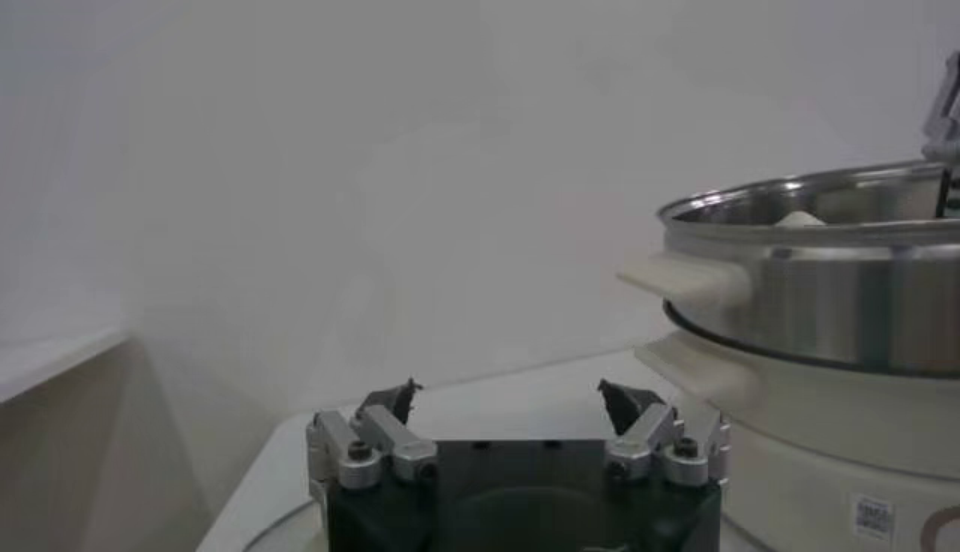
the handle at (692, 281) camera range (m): 0.279
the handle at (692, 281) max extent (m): 0.082
